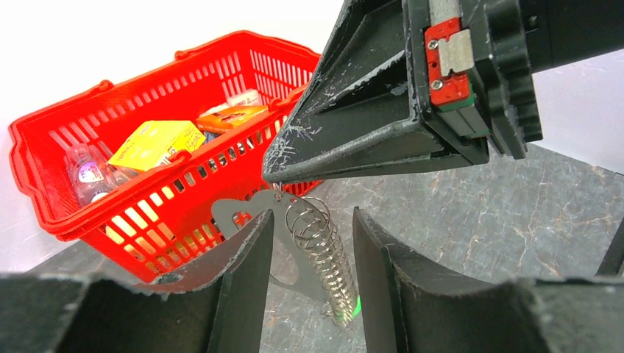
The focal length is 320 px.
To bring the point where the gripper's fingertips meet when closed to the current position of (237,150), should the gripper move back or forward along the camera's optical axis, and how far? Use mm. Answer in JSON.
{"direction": "forward", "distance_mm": 288}

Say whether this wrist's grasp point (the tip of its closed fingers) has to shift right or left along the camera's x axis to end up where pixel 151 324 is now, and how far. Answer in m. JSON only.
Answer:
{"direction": "left", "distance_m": 0.022}

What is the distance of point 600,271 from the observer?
462mm

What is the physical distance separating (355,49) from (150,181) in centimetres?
31.8

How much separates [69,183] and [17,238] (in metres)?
0.20

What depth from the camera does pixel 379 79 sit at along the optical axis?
11.4cm

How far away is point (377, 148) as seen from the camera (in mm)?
112

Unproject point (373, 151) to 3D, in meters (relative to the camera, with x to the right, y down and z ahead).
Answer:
(0.020, -0.009, 0.114)

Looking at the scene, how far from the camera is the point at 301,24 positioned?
78.1cm

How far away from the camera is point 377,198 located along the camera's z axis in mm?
611

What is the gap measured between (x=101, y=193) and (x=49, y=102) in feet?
0.68

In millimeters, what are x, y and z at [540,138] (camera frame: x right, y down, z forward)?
(85, -15, 119)

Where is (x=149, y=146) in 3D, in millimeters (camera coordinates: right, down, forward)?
(-267, -48, 502)

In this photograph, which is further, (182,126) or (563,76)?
(563,76)

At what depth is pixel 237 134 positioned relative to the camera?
414mm

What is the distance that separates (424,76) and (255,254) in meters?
0.08

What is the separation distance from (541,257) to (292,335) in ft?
1.30

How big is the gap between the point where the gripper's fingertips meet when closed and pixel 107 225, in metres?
0.32

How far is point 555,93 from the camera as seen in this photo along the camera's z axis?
0.64 metres

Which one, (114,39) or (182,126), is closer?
(182,126)

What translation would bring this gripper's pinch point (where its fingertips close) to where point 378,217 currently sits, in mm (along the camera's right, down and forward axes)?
(114, 55, 430)

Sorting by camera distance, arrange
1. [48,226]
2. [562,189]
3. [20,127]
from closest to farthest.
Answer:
[48,226] < [20,127] < [562,189]

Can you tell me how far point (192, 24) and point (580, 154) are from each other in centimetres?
83.8

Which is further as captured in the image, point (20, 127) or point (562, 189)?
point (562, 189)

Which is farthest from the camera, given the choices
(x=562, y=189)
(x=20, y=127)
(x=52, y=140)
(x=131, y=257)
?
(x=562, y=189)

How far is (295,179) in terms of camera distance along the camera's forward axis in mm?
135

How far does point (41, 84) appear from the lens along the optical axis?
0.50m
